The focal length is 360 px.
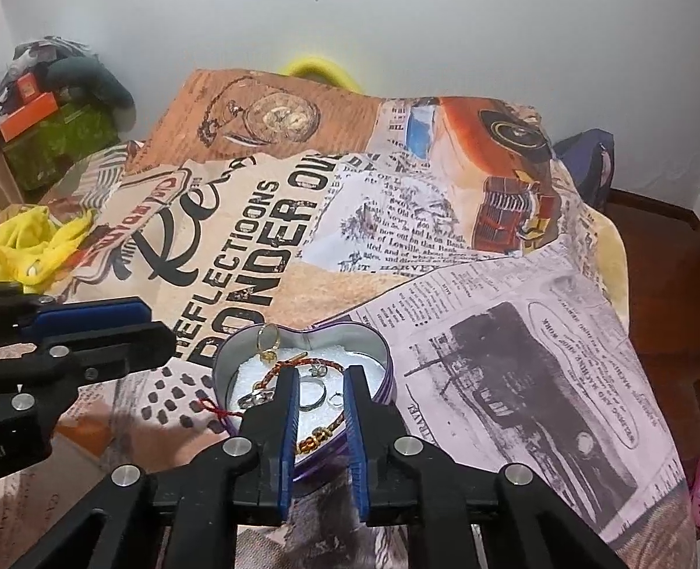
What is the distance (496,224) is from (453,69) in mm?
1111

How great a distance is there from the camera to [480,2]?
3.051 ft

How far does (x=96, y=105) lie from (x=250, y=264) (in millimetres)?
1637

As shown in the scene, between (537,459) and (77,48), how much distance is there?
76.97 inches

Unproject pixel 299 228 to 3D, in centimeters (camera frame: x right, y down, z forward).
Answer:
(-4.6, -5.1, 32.2)

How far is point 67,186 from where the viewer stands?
2.869ft

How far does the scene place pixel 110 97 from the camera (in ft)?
3.977

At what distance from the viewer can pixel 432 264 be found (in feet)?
0.954

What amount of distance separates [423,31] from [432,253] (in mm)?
1174

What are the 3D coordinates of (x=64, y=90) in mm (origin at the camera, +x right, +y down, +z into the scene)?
(-1188, -848, 1001)

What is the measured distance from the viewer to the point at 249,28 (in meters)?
1.103

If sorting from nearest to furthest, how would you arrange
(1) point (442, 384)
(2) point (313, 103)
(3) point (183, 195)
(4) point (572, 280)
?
(1) point (442, 384)
(4) point (572, 280)
(3) point (183, 195)
(2) point (313, 103)

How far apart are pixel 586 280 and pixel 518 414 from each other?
211 mm

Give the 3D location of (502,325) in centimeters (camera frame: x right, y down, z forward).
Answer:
(10.8, 2.8, 23.7)

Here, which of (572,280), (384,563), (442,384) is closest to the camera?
(384,563)

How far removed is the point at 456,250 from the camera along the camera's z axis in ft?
1.070

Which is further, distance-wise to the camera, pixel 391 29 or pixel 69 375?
pixel 391 29

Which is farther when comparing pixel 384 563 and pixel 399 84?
pixel 399 84

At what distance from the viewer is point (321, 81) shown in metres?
1.224

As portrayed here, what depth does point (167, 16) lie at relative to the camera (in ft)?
3.413

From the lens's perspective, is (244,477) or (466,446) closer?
(244,477)

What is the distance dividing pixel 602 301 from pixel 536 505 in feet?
1.059

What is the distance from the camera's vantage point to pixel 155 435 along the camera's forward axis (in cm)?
18.6
